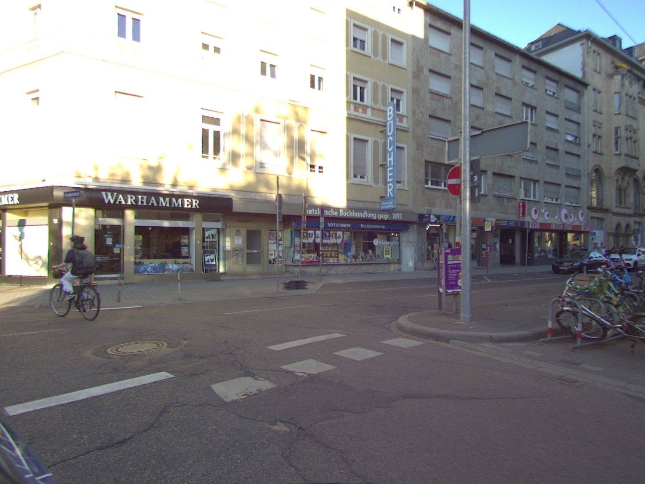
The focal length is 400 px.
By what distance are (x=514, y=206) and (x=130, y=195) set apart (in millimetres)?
26788

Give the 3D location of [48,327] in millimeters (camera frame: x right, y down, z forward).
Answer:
(-5020, 1529, 7473)

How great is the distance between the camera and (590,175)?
3755cm

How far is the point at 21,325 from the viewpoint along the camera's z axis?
773 centimetres

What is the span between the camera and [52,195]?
47.9ft

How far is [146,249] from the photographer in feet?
69.0

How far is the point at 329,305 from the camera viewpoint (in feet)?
34.7

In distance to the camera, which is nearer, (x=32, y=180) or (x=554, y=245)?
(x=32, y=180)

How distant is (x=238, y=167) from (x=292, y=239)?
4382mm

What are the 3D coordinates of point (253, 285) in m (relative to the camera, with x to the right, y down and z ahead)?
(-2.78, 1.72, 16.39)

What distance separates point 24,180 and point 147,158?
4767 millimetres

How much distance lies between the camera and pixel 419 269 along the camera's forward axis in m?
25.0

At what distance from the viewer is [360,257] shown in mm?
23552

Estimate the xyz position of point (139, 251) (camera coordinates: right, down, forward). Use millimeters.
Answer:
(-7588, 403, 16866)

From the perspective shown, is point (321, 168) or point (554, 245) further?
point (554, 245)

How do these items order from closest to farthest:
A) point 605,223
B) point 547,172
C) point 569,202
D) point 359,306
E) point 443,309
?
point 443,309
point 359,306
point 547,172
point 569,202
point 605,223

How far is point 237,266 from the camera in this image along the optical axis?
64.1ft

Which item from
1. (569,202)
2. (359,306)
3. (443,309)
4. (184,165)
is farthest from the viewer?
(569,202)

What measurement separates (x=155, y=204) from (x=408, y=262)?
14421 mm

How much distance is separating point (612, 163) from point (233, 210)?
39.3m

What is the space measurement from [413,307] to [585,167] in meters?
36.2

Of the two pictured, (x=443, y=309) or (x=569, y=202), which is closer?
(x=443, y=309)

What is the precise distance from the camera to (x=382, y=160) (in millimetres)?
23607
